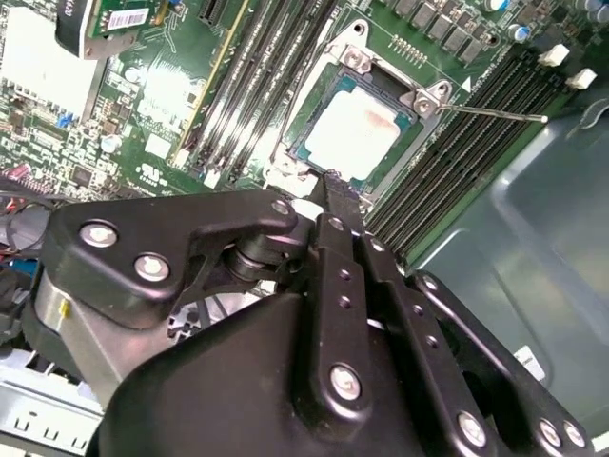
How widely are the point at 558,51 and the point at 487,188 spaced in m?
0.08

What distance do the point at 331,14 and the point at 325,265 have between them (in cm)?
14.9

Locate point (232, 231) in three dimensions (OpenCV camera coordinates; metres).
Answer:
(-0.018, 0.001, 0.096)

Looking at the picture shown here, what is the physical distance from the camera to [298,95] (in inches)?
8.18

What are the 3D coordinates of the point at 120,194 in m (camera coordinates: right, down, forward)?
(-0.120, -0.021, 0.247)

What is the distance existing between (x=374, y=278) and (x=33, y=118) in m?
0.23

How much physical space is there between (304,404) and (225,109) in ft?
0.60

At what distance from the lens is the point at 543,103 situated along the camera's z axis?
203mm

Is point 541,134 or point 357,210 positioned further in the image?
point 541,134

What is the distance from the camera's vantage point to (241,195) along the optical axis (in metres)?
0.11

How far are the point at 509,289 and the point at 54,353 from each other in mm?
188

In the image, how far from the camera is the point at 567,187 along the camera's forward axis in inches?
7.34

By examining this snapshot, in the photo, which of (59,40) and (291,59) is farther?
(291,59)

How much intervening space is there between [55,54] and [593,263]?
10.78 inches

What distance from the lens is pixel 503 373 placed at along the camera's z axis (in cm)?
9.5

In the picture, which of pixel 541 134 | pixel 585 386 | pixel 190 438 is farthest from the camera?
pixel 541 134

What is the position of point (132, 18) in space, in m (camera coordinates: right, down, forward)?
(-0.070, -0.086, 0.154)

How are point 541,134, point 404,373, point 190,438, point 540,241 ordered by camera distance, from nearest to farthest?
1. point 190,438
2. point 404,373
3. point 540,241
4. point 541,134

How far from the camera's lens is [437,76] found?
20.1 cm

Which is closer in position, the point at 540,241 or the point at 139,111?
the point at 540,241

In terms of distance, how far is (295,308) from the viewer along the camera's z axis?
8.3 centimetres

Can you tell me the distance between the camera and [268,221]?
103 mm

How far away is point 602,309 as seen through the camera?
14.2 cm
